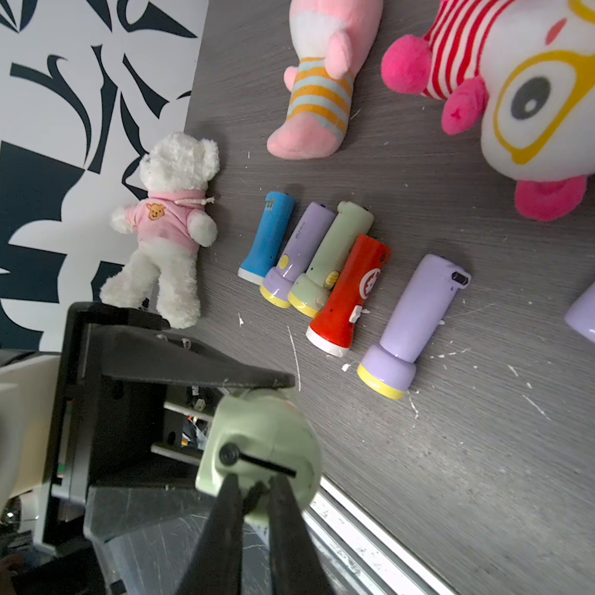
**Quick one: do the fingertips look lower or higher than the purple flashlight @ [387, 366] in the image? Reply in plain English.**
The fingertips are lower in the image.

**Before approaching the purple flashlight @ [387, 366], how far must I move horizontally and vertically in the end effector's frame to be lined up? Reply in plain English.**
Shift 10.8 centimeters right and 9.3 centimeters down.

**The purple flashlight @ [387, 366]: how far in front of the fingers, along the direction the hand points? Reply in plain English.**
About 17.7 centimeters, forward only.

